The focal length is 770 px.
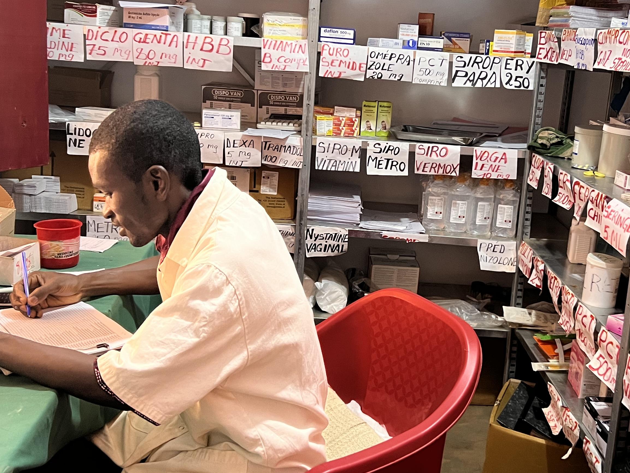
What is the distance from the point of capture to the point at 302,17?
11.2ft

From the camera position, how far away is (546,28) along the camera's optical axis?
3160 millimetres

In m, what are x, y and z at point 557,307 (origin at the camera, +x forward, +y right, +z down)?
(2.89, 0.93, 0.27)

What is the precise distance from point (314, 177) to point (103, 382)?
8.30 feet

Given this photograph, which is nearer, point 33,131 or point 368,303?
point 368,303

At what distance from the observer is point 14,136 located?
3.16 metres

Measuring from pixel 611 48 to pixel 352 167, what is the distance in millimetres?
1335

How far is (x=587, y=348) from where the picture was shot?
2.50 metres

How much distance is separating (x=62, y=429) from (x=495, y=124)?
106 inches

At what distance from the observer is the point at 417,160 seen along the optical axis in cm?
338

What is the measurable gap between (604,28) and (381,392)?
5.16 feet

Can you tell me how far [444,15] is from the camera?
3.76 metres

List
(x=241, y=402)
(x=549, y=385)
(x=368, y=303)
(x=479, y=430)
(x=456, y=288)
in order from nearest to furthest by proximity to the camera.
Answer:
(x=241, y=402)
(x=368, y=303)
(x=549, y=385)
(x=479, y=430)
(x=456, y=288)

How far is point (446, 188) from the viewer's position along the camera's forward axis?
357cm

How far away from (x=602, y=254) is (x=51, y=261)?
1.76 m

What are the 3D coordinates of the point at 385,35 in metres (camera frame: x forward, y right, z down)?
(3.80, 0.35, -1.00)

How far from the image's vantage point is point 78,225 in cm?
238

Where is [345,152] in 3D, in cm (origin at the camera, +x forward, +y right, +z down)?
(343, 14, -37)

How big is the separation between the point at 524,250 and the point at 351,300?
2.87 ft

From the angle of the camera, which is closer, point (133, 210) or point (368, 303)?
point (133, 210)

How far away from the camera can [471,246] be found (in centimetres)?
393

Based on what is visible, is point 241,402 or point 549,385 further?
point 549,385

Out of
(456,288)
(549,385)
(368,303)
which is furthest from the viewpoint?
(456,288)
